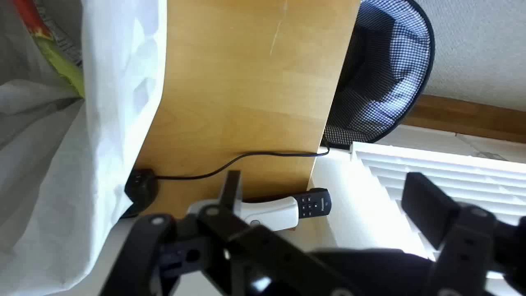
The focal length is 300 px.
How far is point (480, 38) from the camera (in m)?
1.178
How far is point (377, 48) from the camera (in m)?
0.877
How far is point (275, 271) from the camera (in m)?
0.079
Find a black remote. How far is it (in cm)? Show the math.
Pixel: (314, 204)
Opposite edges: (298, 208), (330, 198)
Size in pixels = sqrt((330 - 298)^2 + (208 - 198)^2) = 34 px
True size ≈ 5.8 cm
Distance from the camera = focal length * true size / size in pixels = 300 * 5.8 / 34 = 51.2 cm
